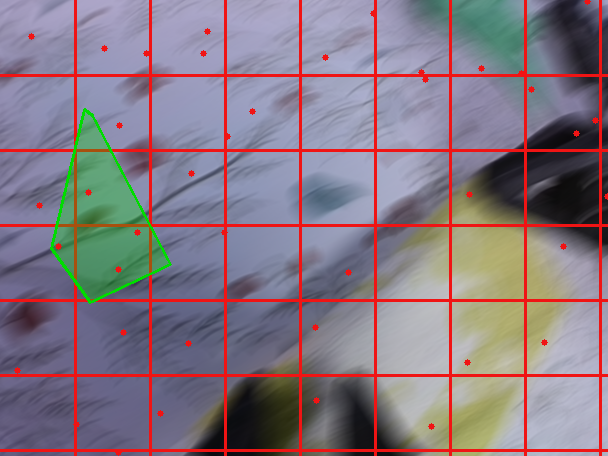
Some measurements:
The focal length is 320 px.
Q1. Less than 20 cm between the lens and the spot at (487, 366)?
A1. Yes

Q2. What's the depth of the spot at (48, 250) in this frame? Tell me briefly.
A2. Roughly 9.0 cm.

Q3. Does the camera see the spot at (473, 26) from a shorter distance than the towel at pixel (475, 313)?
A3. No

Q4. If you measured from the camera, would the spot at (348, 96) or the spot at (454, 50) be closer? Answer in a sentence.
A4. The spot at (348, 96) is the nearer one.

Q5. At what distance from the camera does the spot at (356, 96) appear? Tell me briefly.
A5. 17.8 cm, roughly.

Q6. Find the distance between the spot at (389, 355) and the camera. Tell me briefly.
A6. Close to 11.2 cm.

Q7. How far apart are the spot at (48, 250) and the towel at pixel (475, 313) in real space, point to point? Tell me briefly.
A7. About 18.8 cm.

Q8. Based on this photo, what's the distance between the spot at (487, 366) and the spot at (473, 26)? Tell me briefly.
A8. Around 38.1 cm, point to point.

